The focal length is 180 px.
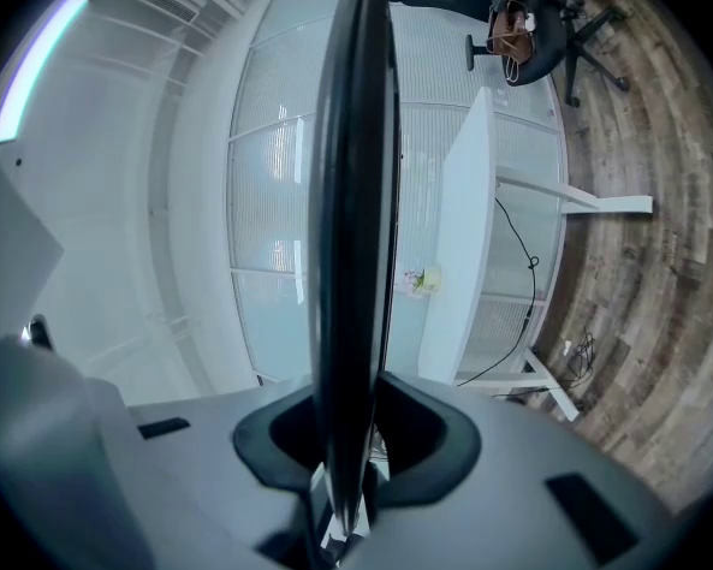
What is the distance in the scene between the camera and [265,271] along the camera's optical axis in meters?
1.23

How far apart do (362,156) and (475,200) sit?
1.506 feet

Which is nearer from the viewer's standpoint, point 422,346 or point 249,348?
point 422,346

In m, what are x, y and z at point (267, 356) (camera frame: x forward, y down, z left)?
(1.465, 0.639, 0.795)

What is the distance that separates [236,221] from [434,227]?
54.15 inches

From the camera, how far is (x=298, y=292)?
1.21 meters

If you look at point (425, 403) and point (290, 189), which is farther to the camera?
point (290, 189)

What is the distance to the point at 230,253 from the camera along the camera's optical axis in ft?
4.13

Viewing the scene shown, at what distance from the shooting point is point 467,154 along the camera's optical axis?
1.377ft

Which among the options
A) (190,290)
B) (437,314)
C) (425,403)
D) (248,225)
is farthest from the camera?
(190,290)

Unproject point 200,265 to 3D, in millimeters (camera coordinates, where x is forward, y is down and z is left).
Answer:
(1365, -183, 1438)

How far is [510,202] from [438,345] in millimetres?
817

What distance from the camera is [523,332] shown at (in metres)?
0.85

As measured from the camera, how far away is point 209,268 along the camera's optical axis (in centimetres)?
134.5

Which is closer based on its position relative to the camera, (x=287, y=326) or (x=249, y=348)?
(x=287, y=326)

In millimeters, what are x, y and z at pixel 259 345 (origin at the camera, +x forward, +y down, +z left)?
(1459, 540, 867)

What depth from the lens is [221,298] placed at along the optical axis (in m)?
1.40

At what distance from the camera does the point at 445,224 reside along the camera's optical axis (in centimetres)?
76.1

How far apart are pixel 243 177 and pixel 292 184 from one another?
459 mm

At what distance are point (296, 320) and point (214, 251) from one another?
0.92m

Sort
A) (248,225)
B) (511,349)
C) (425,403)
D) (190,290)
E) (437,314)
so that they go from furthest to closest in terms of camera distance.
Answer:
(190,290)
(248,225)
(511,349)
(437,314)
(425,403)

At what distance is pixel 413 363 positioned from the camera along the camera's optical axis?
1.14 meters

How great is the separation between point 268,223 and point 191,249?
98.1cm
